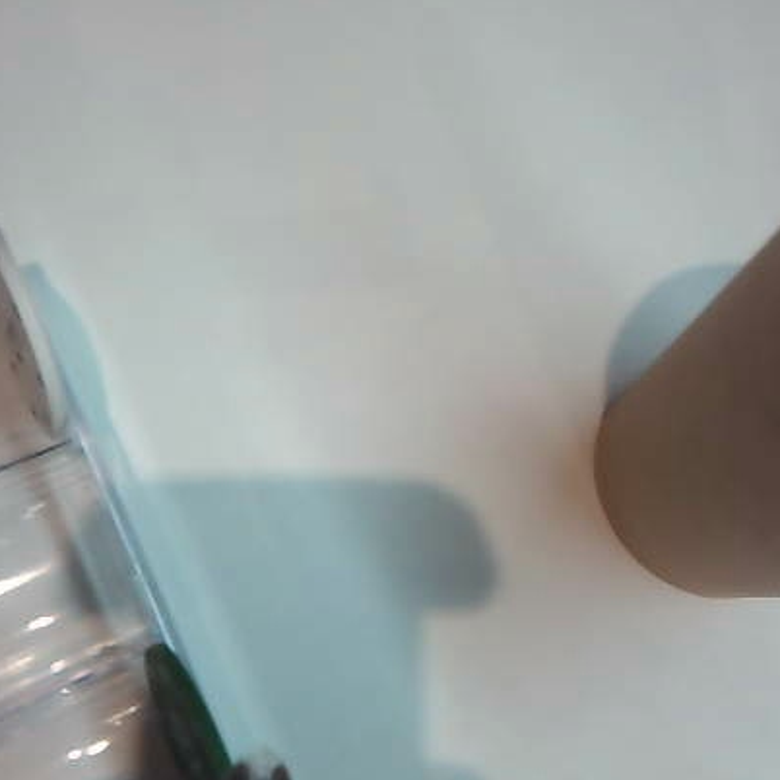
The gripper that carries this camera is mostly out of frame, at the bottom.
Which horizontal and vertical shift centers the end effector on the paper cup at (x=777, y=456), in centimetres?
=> right: 7.1cm, up: 1.0cm
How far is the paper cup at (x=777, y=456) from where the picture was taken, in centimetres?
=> 12.9cm
